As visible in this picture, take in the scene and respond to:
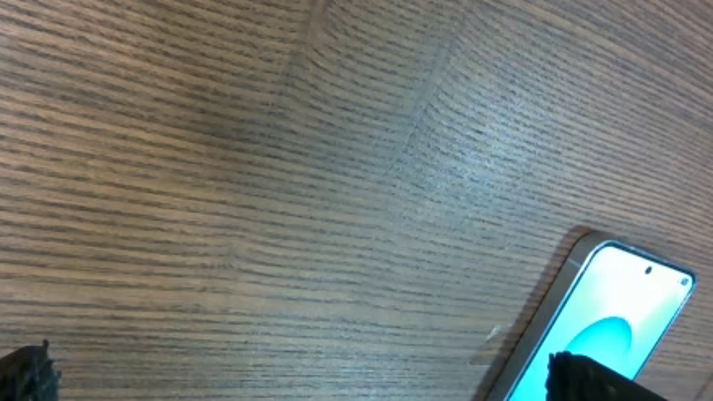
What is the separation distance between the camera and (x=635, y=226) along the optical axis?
203mm

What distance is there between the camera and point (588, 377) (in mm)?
90

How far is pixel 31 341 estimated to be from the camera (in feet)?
0.37

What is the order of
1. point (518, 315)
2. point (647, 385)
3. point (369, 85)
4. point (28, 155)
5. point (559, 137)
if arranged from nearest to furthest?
point (28, 155) → point (369, 85) → point (559, 137) → point (518, 315) → point (647, 385)

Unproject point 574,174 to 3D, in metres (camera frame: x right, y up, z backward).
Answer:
(0.070, 0.008, -0.176)

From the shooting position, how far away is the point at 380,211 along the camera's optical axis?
14.4cm

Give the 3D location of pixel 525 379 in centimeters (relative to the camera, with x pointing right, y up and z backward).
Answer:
(6.0, -6.4, -19.5)

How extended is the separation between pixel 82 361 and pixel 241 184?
5.6 cm

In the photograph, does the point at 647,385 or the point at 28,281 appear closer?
the point at 28,281

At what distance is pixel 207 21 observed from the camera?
0.10m

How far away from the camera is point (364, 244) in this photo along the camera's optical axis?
0.15 m

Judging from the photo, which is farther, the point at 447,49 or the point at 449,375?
the point at 449,375

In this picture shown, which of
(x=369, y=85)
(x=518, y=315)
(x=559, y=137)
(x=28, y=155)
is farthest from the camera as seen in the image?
(x=518, y=315)

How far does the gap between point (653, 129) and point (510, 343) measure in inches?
3.48

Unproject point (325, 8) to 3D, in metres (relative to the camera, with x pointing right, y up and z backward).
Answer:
(-0.007, 0.043, -0.116)

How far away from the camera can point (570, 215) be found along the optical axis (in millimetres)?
183

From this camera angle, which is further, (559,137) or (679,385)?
(679,385)

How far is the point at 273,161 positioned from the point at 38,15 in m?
0.06

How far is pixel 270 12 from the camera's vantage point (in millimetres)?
110

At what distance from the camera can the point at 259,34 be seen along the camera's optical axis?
0.364ft

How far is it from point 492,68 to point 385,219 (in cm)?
5.0

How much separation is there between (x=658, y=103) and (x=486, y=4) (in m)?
0.08

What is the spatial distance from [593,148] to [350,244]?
0.291 ft
